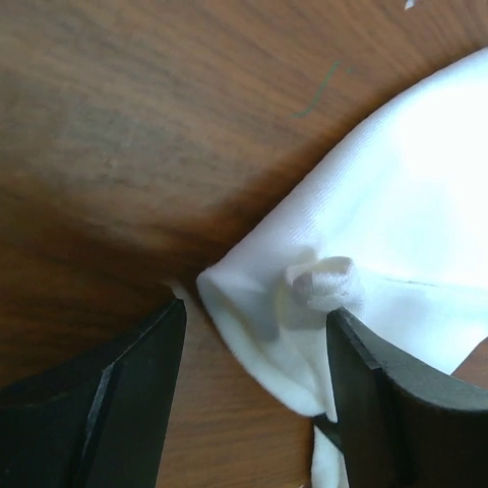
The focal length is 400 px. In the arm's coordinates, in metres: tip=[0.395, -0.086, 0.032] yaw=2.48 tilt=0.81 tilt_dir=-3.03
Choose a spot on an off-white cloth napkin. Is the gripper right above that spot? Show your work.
Off-white cloth napkin: pixel (404, 231)
Going straight down, the gripper lands at: (248, 309)
Gap right in the picture ≈ 0.109 m
Gap up in the picture ≈ 0.011 m
Picture right, in the arm's axes = (cos(yaw), sin(yaw)) = (cos(2.48), sin(2.48)) = (-0.789, 0.614)
Picture up, in the arm's axes = (-sin(yaw), cos(yaw)) = (-0.614, -0.789)
Move = gap right × picture right + gap up × picture up = 0.109 × (-0.789, 0.614) + 0.011 × (-0.614, -0.789) = (-0.093, 0.058) m
New position = tip + move = (0.395, -0.086) + (-0.093, 0.058) = (0.302, -0.028) m
Length of the move = √((-0.093)² + 0.058²) = 0.110 m
Lined up (within 0.02 m)? 0.110 ≥ 0.02, so no
